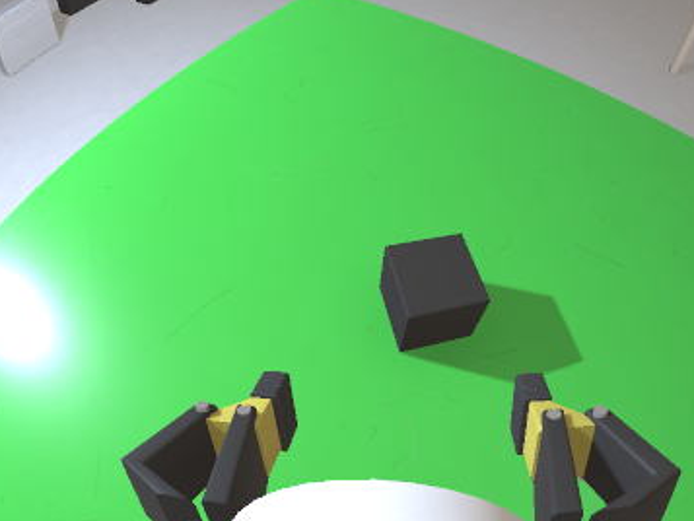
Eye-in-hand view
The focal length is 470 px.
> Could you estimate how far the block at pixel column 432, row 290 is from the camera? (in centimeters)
25.5 cm
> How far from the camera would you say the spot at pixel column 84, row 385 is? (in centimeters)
26.7 cm
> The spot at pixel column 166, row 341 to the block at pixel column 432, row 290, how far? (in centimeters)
17.1 cm
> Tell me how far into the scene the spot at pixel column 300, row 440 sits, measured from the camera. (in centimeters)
25.5 cm
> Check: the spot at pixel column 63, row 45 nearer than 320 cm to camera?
Yep
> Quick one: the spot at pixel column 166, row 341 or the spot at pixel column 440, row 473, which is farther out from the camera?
The spot at pixel column 166, row 341
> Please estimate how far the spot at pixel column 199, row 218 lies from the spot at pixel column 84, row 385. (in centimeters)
14.6 cm
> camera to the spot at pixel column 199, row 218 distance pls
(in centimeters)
34.1 cm
